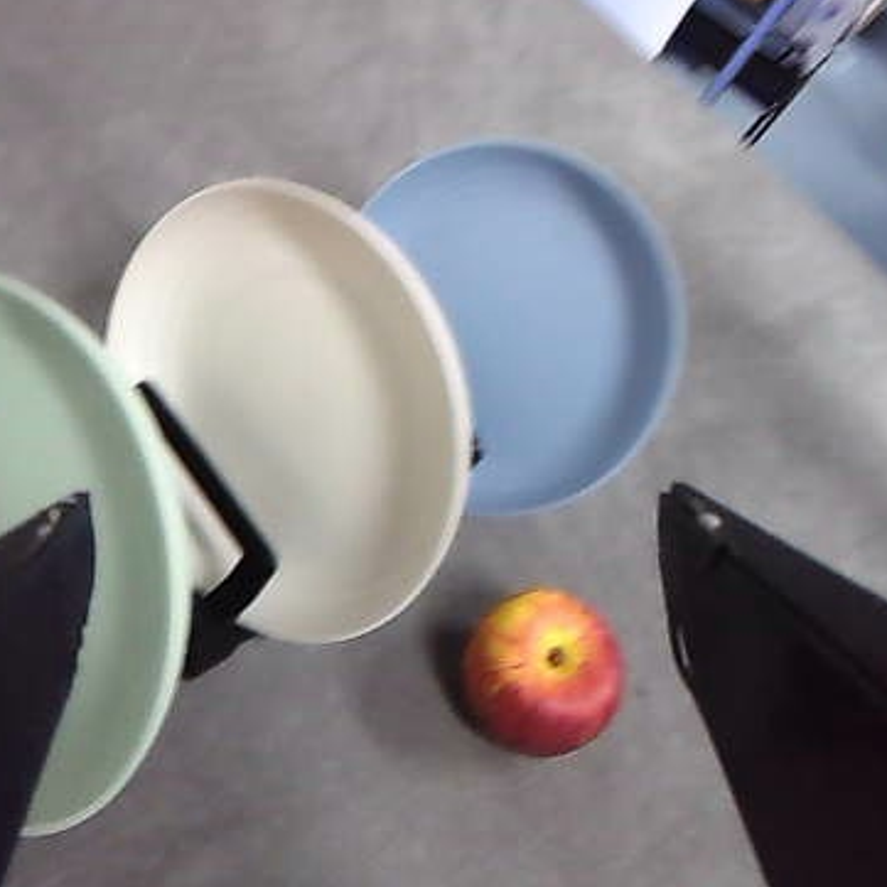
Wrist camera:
Is the apple more than 3cm in width?
yes
distance from camera to the apple? No need to be exact.
It's 51cm away.
